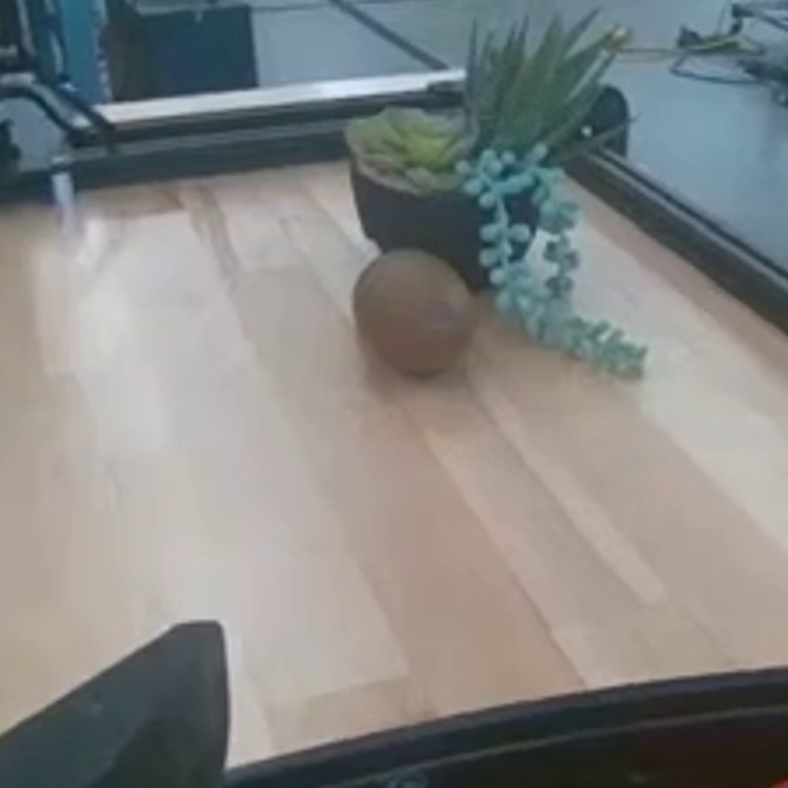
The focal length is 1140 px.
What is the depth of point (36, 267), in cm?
61.7
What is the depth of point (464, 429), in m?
0.469
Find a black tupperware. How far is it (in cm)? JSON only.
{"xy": [337, 765], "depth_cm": 25.3}
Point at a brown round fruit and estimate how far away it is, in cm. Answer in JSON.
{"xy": [411, 309], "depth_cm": 48.9}
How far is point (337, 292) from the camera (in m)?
0.581
